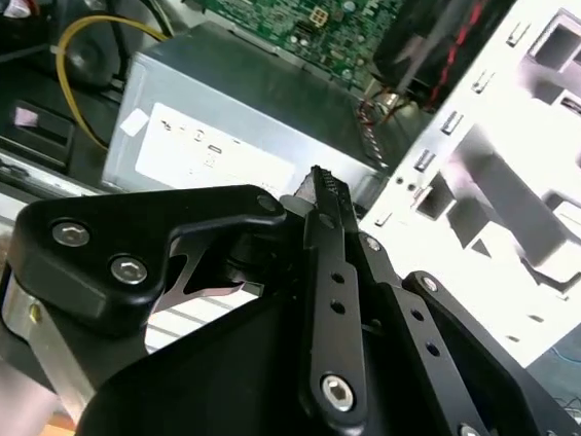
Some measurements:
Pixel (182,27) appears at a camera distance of 32.8 centimeters.
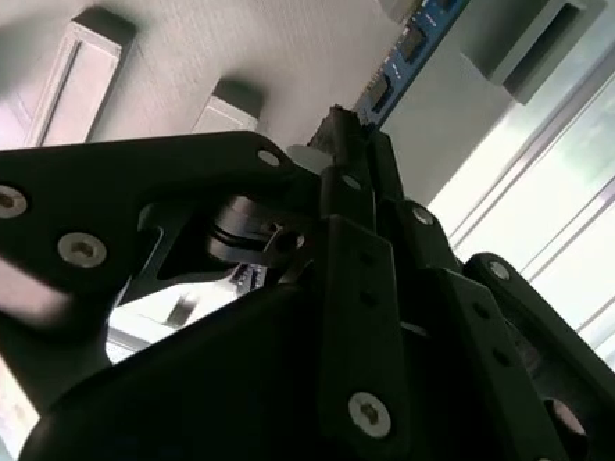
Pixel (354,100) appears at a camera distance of 18.5 centimeters.
